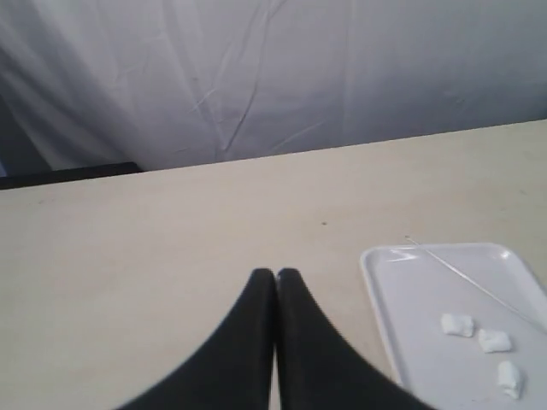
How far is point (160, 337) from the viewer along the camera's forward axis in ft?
1.450

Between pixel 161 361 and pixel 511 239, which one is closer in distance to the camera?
pixel 161 361

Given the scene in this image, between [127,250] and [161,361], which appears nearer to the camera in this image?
[161,361]

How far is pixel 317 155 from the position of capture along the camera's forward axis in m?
0.716

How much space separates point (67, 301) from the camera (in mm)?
480

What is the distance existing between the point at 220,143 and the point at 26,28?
1.233ft

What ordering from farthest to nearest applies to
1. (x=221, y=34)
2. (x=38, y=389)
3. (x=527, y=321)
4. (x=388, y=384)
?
(x=221, y=34), (x=527, y=321), (x=38, y=389), (x=388, y=384)

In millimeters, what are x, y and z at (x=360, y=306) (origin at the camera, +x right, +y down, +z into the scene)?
(98, 134, 471)

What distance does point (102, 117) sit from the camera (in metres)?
0.807

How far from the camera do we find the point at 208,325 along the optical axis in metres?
0.453

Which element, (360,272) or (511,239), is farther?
(511,239)

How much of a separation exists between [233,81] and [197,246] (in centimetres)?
35.0

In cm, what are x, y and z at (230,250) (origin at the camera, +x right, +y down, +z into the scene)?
(-5.4, 8.3, 54.0)

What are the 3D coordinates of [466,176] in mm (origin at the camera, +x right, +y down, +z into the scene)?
(304, -15, 666)

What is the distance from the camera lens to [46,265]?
52.2 centimetres

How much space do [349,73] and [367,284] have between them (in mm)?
449

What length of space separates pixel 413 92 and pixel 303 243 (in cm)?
46.5

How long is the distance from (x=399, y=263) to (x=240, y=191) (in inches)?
9.90

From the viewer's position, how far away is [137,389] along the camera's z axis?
15.73 inches

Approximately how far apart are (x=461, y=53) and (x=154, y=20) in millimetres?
563

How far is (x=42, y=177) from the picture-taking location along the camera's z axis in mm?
908

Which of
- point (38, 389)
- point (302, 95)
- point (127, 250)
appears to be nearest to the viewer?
point (38, 389)

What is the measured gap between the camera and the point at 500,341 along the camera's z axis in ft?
1.395
